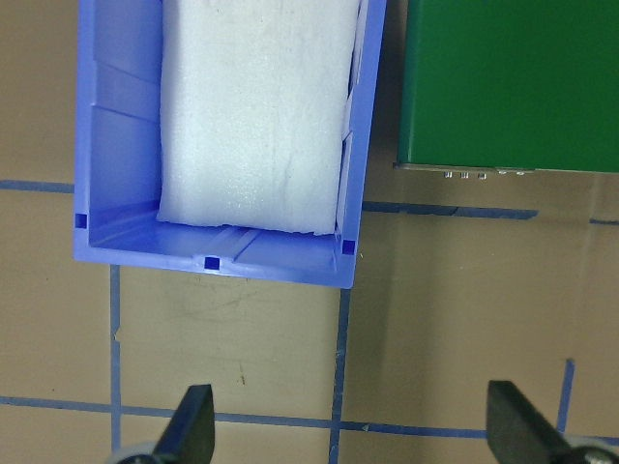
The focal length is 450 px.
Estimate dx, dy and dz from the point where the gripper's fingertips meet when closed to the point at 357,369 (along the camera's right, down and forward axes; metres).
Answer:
(0.035, 0.086, 0.313)

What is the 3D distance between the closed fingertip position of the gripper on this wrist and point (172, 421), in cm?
6.4

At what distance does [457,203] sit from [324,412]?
26.0 cm

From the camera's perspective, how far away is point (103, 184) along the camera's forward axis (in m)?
0.330

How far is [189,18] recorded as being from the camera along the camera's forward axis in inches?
15.44

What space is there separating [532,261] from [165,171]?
36.8cm

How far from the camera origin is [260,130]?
15.93 inches

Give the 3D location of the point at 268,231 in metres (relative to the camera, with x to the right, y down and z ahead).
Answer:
(-0.041, -0.002, 0.424)

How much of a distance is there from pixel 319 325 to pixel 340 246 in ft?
0.577

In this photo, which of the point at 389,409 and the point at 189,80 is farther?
the point at 389,409

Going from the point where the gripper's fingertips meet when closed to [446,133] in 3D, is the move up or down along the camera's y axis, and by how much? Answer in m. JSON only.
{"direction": "up", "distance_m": 0.139}

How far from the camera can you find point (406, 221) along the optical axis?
17.64 inches

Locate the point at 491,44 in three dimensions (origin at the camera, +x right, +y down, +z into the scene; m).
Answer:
(0.142, -0.150, 0.354)

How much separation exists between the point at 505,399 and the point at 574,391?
1.386 ft

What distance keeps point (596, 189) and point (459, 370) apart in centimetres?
22.7

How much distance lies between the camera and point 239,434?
48.8 cm

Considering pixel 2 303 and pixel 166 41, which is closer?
pixel 166 41

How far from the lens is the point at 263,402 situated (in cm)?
48.1

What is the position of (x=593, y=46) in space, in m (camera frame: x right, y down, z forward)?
(0.222, -0.148, 0.352)

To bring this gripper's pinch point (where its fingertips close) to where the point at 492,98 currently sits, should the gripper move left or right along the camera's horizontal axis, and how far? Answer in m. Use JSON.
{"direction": "right", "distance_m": 0.132}

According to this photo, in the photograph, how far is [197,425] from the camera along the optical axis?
0.127 metres

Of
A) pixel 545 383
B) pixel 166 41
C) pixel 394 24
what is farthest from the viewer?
pixel 545 383

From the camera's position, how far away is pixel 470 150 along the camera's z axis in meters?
0.365

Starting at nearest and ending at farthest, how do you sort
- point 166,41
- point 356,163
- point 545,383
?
point 356,163 < point 166,41 < point 545,383

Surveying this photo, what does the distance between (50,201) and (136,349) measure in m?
0.176

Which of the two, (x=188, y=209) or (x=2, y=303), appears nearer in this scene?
(x=188, y=209)

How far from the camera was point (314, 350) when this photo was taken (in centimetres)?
47.1
